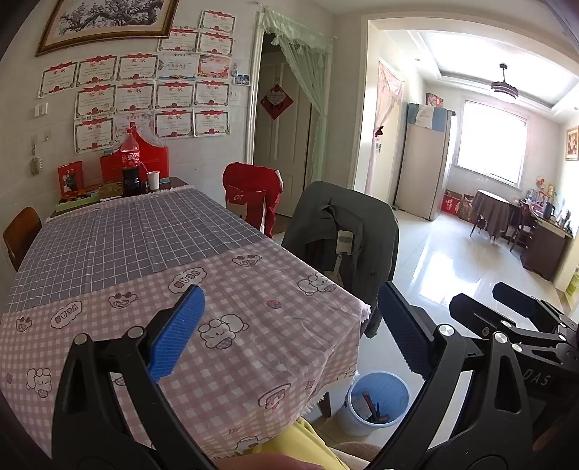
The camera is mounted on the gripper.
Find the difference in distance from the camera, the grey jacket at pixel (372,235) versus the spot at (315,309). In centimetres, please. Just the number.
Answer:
39.9
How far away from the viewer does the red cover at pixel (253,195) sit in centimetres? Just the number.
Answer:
114.5
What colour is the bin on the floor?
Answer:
The bin is blue.
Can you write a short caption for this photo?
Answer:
A long covered table stands beneath a wall of certificates in a bright home.
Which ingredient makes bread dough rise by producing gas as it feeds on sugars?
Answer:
Yeast
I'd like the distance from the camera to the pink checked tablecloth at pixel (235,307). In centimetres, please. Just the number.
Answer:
36.9
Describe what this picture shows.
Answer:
A robot gripper's black jaws frame a home interior with a cloth-covered table, a jacket draped over a chair, certificates on the wall and a bright room beyond.
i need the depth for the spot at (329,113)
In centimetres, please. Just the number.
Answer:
211.0
